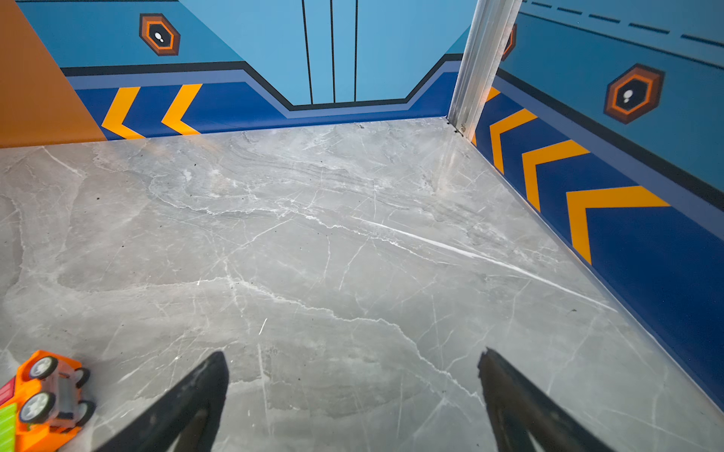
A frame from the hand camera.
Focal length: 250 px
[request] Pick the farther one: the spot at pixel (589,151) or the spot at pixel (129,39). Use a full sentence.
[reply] Comparing how far the spot at pixel (589,151) and the spot at pixel (129,39) are from the camera, the farther is the spot at pixel (129,39).
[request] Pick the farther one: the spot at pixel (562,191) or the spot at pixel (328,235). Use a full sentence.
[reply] Comparing how far the spot at pixel (562,191) and the spot at pixel (328,235) are from the camera, the farther is the spot at pixel (562,191).
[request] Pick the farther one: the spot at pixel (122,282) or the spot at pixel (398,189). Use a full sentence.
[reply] Comparing how far the spot at pixel (122,282) and the spot at pixel (398,189) are from the camera, the farther is the spot at pixel (398,189).
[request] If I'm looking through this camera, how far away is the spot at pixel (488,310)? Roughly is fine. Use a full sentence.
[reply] The spot at pixel (488,310) lies at roughly 200 millimetres from the camera.
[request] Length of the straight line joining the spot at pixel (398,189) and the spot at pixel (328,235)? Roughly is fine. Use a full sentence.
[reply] From the spot at pixel (398,189) to the spot at pixel (328,235) it is 104 millimetres.
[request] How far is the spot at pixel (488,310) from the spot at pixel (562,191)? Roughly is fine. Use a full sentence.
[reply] The spot at pixel (562,191) lies at a distance from the spot at pixel (488,310) of about 212 millimetres.
